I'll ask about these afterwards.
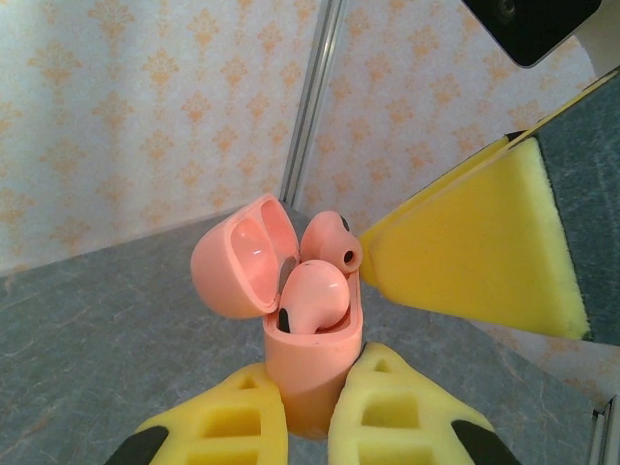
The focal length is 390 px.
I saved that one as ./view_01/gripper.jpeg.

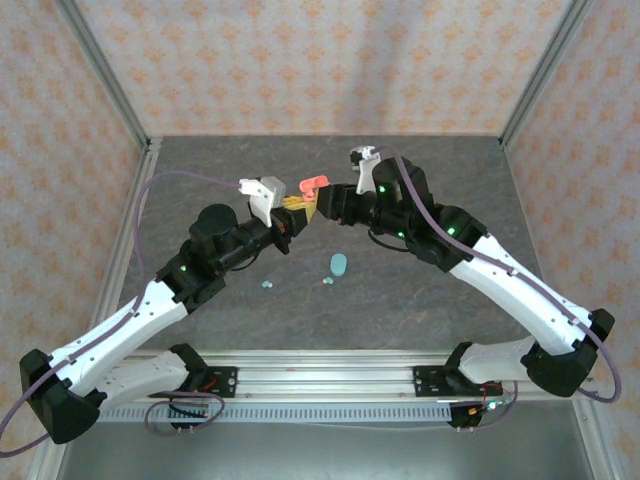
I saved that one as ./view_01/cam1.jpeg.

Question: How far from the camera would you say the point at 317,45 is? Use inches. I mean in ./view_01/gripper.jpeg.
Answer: Approximately 31.0 inches.

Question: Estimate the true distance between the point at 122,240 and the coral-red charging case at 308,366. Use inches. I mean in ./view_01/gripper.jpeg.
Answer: Approximately 26.5 inches.

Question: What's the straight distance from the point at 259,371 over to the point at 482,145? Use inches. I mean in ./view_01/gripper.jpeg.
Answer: Approximately 26.7 inches.

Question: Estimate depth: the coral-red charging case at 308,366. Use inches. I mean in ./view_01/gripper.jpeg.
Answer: Approximately 3.0 inches.

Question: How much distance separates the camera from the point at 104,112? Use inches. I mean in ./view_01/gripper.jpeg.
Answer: Approximately 21.8 inches.

